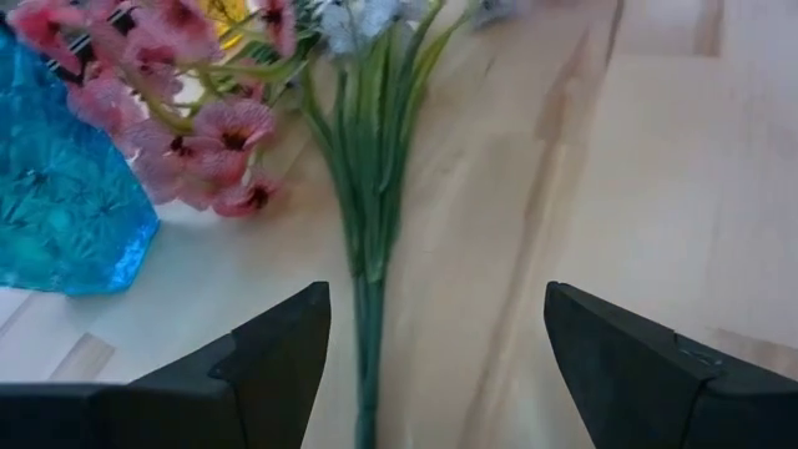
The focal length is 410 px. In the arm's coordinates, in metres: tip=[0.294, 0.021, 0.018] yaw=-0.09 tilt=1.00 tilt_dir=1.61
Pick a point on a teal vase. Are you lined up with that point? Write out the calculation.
Teal vase: at (56, 205)
Going straight down, the gripper lands at: (452, 340)
Error right in the picture ≈ -0.138 m
Error up in the picture ≈ 0.045 m
Picture right, in the arm's axes = (cos(yaw), sin(yaw)) = (cos(-0.09), sin(-0.09)) = (0.996, -0.090)
Picture up, in the arm's axes = (-sin(yaw), cos(yaw)) = (0.090, 0.996)
Move = error right * picture right + error up * picture up = -0.138 * (0.996, -0.090) + 0.045 * (0.090, 0.996) = (-0.133, 0.057) m
New position = tip + move = (0.294, 0.021) + (-0.133, 0.057) = (0.161, 0.078) m
Length of the move = sqrt((-0.133)^2 + 0.057^2) = 0.145 m
Lined up (within 0.02 m)? 0.145 >= 0.02, so no
